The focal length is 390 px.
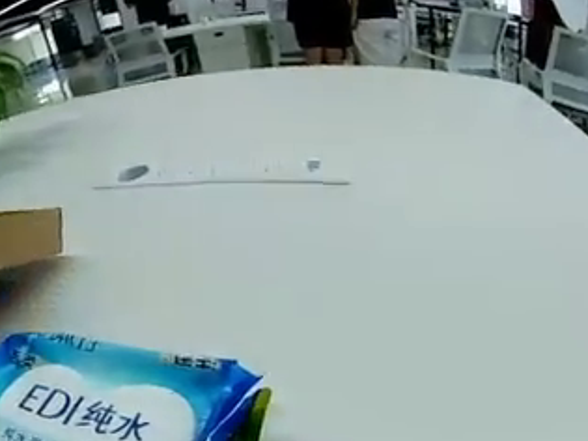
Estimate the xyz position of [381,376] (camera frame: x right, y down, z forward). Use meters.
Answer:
(0.051, 0.081, 0.200)

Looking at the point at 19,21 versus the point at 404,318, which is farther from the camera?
the point at 19,21

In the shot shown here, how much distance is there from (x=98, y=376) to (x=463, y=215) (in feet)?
1.01

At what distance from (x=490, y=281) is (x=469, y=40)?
2224 millimetres

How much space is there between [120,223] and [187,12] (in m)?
5.36

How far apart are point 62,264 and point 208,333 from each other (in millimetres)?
171

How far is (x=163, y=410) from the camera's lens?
146 mm

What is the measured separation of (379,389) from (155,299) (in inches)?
6.38

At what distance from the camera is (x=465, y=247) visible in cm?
29.3

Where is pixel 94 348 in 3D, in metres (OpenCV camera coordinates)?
(-0.102, 0.065, 0.177)

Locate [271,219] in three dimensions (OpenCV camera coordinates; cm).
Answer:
(-1.9, -0.1, 33.7)

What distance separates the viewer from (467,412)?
0.18 metres

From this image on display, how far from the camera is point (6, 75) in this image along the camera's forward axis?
1.897 feet

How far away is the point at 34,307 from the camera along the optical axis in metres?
0.26

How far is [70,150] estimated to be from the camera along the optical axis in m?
0.58

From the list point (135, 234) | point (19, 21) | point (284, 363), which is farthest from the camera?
point (19, 21)

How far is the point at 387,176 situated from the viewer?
394 millimetres

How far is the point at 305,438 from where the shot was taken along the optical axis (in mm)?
171

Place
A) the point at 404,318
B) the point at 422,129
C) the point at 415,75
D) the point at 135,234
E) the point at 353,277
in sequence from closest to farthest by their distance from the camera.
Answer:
the point at 404,318 < the point at 353,277 < the point at 135,234 < the point at 422,129 < the point at 415,75

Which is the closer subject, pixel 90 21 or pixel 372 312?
pixel 372 312

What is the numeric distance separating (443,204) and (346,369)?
0.20m

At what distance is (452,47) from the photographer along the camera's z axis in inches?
77.33

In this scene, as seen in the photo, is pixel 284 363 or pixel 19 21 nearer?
pixel 284 363
